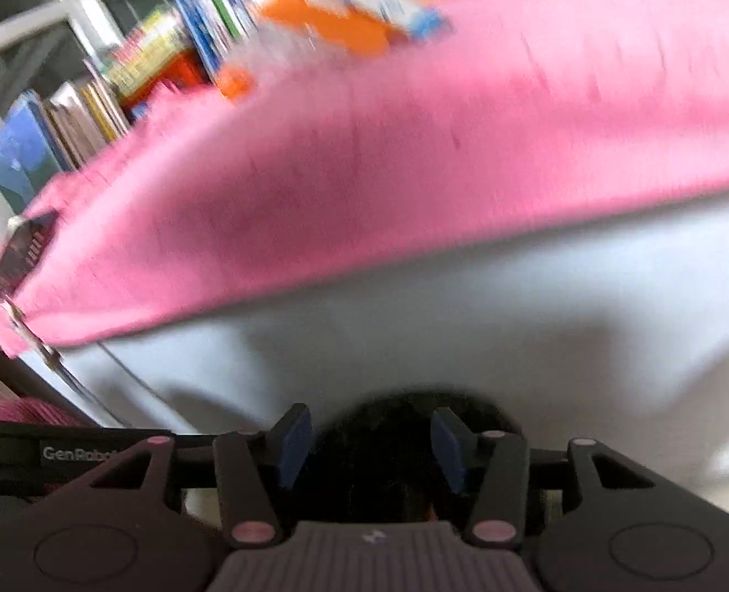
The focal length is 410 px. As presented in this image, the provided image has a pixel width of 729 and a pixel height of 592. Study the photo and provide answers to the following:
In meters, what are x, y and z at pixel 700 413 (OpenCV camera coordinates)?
(0.356, 0.121, 0.316)

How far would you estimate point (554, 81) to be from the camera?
13.2 centimetres

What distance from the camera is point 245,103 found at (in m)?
0.36

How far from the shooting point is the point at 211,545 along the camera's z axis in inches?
1.97

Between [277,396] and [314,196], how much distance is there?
0.989ft

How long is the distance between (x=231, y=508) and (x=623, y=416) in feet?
1.33

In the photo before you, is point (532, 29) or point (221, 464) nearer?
point (221, 464)

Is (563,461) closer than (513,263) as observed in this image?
Yes

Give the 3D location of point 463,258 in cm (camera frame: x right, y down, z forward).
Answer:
(6.4, -2.4, 26.0)

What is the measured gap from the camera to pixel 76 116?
631 mm

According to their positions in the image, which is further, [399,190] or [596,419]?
[596,419]

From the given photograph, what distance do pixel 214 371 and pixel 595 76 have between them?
1.414ft

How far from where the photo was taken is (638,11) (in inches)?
6.10

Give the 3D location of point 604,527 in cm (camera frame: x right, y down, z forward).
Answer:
(3.8, 3.7, 5.0)

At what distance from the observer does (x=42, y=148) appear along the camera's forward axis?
1.756 feet

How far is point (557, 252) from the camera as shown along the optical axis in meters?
0.24

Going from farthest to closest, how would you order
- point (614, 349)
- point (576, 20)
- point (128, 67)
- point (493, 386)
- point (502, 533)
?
point (128, 67), point (493, 386), point (614, 349), point (576, 20), point (502, 533)

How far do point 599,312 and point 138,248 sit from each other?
322 millimetres

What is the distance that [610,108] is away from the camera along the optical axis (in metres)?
0.13

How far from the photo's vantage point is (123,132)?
2.440ft

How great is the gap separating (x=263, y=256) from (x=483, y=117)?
0.14 metres

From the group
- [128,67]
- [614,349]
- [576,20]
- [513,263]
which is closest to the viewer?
[576,20]

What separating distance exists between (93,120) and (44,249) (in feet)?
1.52
